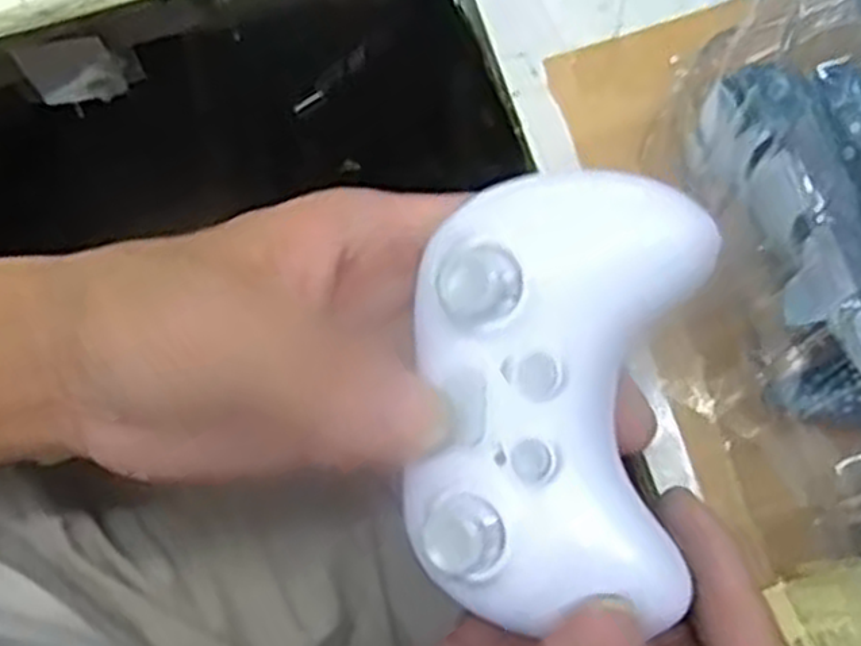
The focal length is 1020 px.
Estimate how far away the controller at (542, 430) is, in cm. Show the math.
Opposite edges: (581, 169), (542, 637)
Physical size: about 11.0 cm
Size in the image = sqrt((581 - 542)^2 + (637 - 169)^2) = 470 px
Depth = focal length * physical size / size in the image = 1020 * 11.0 / 470 = 23.9 cm
